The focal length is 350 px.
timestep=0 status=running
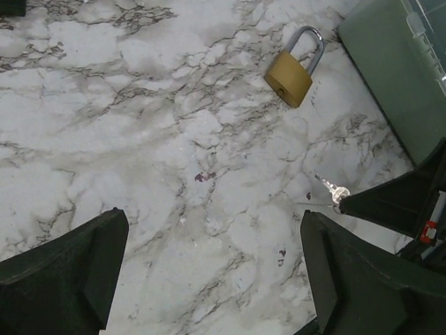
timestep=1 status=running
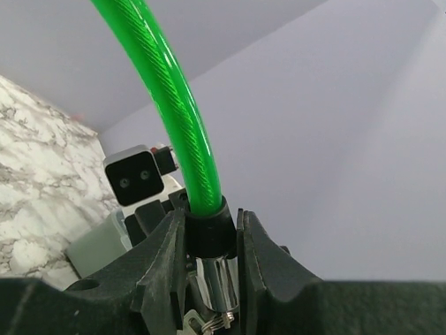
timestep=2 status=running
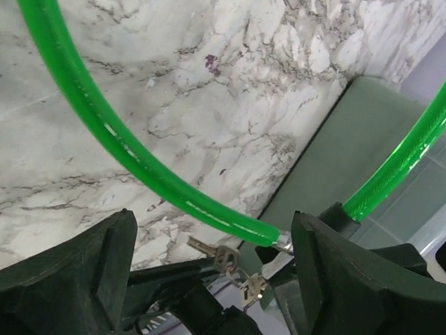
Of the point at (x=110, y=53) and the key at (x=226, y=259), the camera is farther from the key at (x=226, y=259).
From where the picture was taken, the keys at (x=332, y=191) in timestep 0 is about 44.7 centimeters away.
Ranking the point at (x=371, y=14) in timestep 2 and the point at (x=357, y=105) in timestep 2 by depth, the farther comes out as the point at (x=357, y=105) in timestep 2.
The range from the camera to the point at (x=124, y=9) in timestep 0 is 33.6 centimeters.
